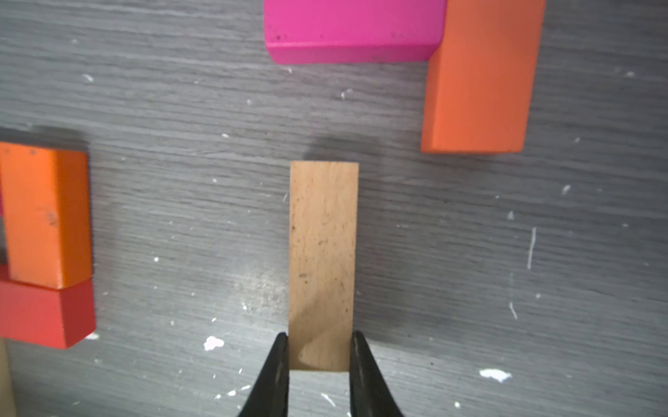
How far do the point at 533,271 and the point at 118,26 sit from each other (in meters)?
0.202

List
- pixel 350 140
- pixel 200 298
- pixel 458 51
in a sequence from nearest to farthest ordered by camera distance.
pixel 458 51
pixel 350 140
pixel 200 298

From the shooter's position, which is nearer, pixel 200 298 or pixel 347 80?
pixel 347 80

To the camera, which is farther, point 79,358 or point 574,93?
point 79,358

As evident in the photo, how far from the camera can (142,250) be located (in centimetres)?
11.7

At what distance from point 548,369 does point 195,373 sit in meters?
0.170

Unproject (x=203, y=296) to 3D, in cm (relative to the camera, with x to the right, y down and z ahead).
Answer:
(-6.0, 4.1, 11.7)

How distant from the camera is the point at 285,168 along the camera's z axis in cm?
10.2

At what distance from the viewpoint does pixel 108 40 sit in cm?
10.2

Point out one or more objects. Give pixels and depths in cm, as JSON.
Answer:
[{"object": "magenta bar", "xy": [354, 28], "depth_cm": 7.8}, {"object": "tan bar", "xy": [323, 252], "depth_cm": 8.3}, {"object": "table", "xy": [180, 216], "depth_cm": 11.1}]

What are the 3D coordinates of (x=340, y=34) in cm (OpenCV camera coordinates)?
(0.6, -5.5, 7.8)

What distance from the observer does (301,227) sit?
0.271 ft

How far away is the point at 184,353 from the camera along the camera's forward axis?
0.124 metres

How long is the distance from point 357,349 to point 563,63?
0.397ft

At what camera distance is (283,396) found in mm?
76

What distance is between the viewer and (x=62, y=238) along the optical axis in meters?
0.105

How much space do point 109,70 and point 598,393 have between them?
254 millimetres

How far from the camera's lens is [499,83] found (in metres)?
0.075
